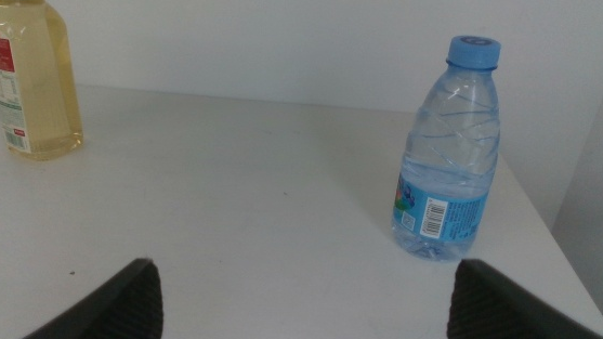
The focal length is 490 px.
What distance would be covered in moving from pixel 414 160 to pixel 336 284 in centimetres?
10.7

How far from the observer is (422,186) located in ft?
1.189

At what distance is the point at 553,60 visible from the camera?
0.617m

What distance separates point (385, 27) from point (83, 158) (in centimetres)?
37.8

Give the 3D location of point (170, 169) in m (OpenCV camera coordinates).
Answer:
(-0.128, 0.000, 0.474)

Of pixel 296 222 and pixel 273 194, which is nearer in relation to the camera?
pixel 296 222

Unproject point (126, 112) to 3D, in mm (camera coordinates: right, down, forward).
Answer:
(-209, -68, 577)

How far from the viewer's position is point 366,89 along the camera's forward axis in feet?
2.121

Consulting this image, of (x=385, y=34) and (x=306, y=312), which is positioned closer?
(x=306, y=312)

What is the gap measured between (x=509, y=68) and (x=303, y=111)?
0.861 ft

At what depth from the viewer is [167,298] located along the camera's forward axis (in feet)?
1.084

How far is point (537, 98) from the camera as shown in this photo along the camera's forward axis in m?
0.645

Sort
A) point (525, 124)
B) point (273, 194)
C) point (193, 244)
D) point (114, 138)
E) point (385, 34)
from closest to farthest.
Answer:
1. point (193, 244)
2. point (273, 194)
3. point (114, 138)
4. point (385, 34)
5. point (525, 124)

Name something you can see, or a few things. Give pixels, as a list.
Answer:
- water bottle (451, 150)

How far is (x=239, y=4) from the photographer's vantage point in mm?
590

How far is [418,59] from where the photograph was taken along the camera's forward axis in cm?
62.2

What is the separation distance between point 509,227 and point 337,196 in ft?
0.498

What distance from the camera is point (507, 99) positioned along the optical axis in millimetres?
647
